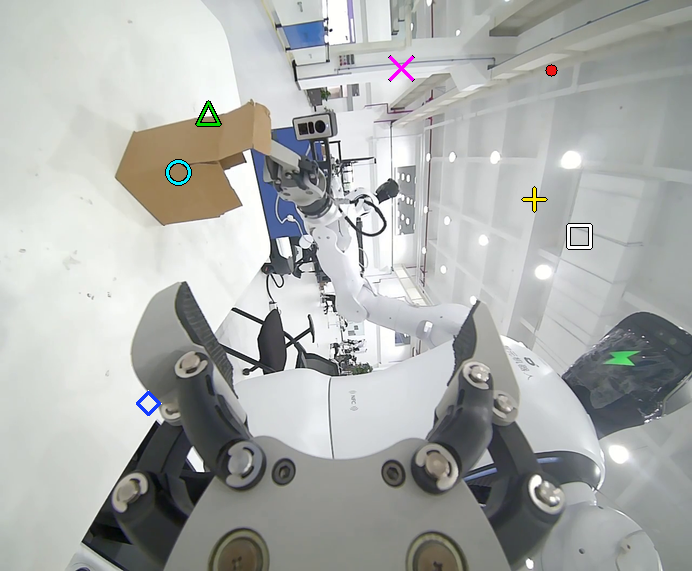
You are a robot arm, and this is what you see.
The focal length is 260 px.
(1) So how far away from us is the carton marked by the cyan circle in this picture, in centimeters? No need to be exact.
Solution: 27
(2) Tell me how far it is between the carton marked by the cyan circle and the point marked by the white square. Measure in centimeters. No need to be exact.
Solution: 486
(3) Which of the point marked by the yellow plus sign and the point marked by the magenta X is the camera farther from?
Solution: point marked by the magenta X
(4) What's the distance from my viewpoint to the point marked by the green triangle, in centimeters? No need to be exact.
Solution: 49
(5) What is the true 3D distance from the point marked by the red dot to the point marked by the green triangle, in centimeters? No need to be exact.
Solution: 515
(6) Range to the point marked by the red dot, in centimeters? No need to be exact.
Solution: 330
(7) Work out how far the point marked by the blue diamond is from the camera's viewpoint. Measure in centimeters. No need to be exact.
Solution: 29
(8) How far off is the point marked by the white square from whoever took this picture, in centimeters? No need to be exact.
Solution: 347
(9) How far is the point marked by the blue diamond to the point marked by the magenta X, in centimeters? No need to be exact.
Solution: 608
